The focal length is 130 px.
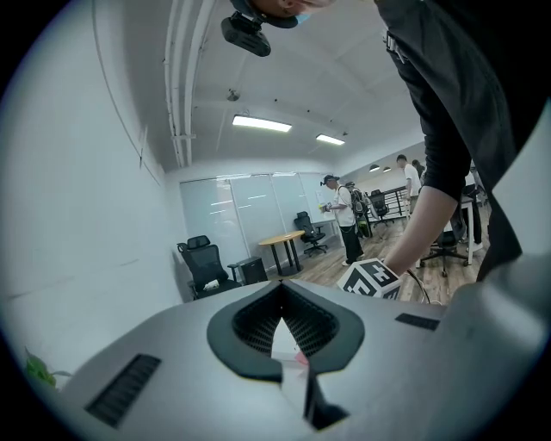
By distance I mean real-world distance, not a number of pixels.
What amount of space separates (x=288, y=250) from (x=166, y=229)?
2448 mm

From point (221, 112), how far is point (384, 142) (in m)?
5.211

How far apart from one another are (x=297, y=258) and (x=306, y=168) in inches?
122.82

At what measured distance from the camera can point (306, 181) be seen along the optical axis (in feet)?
13.634

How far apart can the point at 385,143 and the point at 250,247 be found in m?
5.631

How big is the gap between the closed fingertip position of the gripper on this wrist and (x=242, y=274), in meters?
2.550

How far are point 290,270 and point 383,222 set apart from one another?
3.715m

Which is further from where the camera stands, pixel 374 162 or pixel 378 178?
pixel 378 178

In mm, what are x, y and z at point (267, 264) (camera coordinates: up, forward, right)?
(-1130, 3034, -251)

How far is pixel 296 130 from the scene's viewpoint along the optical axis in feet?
11.001

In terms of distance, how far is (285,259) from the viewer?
3236 millimetres

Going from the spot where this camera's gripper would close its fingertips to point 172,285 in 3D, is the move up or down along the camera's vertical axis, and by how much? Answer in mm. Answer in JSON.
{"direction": "down", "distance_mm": 812}

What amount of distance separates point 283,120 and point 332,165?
332.4 cm

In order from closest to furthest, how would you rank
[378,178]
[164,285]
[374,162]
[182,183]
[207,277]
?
[164,285], [207,277], [182,183], [374,162], [378,178]

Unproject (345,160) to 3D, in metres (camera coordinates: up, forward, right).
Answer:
(2.379, 4.737, 2.796)

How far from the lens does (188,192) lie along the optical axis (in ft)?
7.781

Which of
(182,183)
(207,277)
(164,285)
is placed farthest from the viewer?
(182,183)

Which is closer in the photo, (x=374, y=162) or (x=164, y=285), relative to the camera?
(x=164, y=285)

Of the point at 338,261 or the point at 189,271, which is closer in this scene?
the point at 189,271

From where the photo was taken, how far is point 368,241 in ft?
9.493

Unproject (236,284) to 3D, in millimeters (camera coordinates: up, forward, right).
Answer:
(-890, 1584, -553)

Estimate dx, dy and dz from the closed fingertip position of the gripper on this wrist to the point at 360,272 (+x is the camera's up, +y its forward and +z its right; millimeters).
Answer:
(-27, 56, 114)

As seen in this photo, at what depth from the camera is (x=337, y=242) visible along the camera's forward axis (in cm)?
373.6

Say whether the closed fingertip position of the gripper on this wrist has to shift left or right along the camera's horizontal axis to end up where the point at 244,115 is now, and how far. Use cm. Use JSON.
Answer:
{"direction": "left", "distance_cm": 55.1}

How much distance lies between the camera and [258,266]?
2435mm

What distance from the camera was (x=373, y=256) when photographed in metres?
2.083

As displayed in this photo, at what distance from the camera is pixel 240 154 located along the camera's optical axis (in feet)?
10.142
